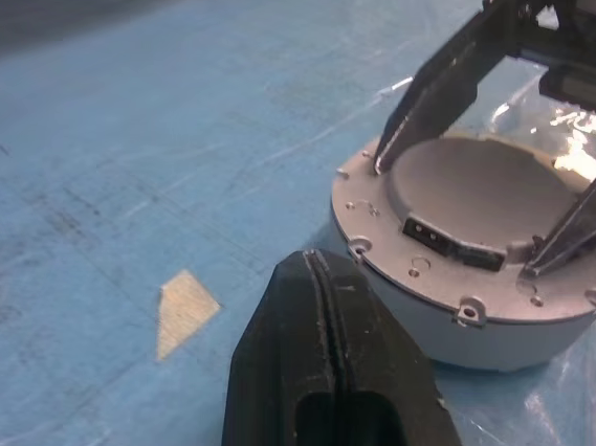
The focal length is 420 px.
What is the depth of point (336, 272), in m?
0.082
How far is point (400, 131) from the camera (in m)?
0.144
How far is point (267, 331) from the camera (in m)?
0.071
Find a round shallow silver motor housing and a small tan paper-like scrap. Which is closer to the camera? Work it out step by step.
Round shallow silver motor housing: pixel (439, 229), depth ≈ 12.2 cm
Small tan paper-like scrap: pixel (188, 306), depth ≈ 15.6 cm
Compare the depths: 12.2 < 15.6
Closer to the camera: round shallow silver motor housing
